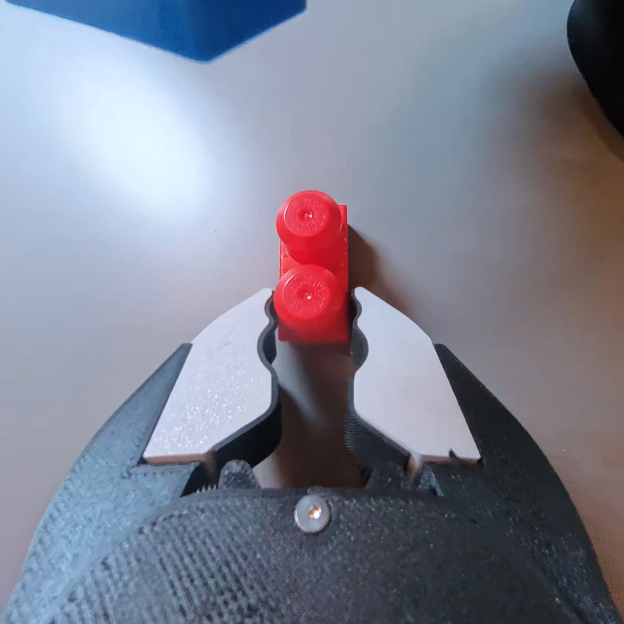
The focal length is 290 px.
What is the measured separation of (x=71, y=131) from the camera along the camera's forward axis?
189 millimetres

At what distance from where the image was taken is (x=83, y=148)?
185 millimetres

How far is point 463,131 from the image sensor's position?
0.155 m

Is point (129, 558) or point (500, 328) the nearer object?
point (129, 558)

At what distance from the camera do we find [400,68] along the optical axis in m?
0.166

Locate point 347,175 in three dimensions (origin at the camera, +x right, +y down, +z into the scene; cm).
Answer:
(1.9, -7.4, 16.0)

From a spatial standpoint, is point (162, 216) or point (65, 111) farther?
point (65, 111)

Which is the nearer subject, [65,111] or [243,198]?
[243,198]

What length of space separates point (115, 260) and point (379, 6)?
215mm

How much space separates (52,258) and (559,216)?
275mm

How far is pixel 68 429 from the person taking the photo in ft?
0.510

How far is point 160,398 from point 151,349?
0.095 m

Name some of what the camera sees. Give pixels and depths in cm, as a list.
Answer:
- red two-stud block [311, 276]: 11.1 cm
- grey table [115, 151]: 18.2 cm

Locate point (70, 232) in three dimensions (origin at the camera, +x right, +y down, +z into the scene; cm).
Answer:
(-14.4, -4.7, 17.6)

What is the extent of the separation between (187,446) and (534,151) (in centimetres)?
19.7

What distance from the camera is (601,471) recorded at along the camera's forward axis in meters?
0.121

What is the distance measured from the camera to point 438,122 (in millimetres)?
158

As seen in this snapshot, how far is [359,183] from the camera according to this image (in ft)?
0.518
